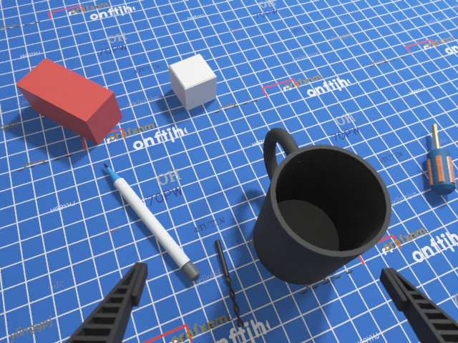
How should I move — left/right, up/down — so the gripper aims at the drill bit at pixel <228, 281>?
left: 1.5 cm and down: 8.0 cm
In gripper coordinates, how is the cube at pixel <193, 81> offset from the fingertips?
left: 4.5 cm, up: 4.9 cm and forward: 19.6 cm
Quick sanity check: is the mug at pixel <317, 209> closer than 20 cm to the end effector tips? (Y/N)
Y
